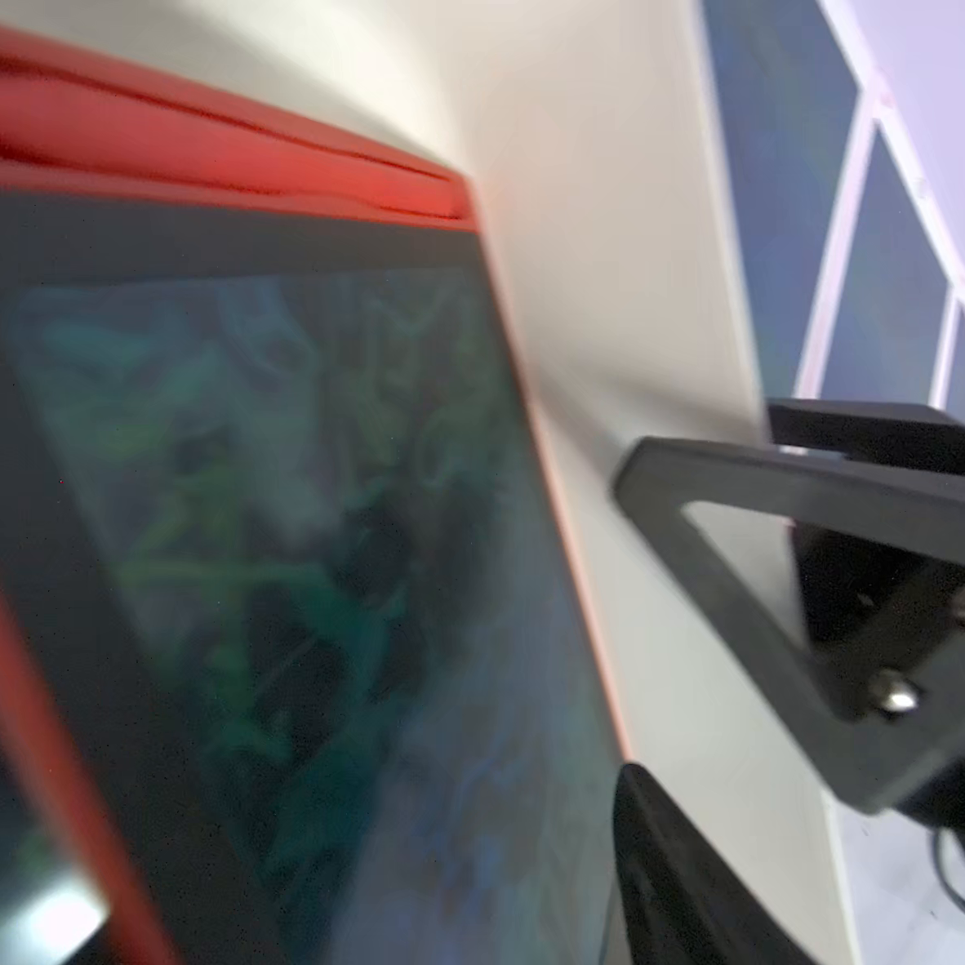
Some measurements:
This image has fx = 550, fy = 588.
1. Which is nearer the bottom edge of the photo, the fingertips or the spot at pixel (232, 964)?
The spot at pixel (232, 964).
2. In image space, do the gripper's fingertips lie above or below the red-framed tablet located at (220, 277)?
Below.
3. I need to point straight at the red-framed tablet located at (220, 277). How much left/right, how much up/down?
Left by 31 mm, up by 78 mm.
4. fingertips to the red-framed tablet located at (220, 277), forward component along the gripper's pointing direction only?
15 mm.
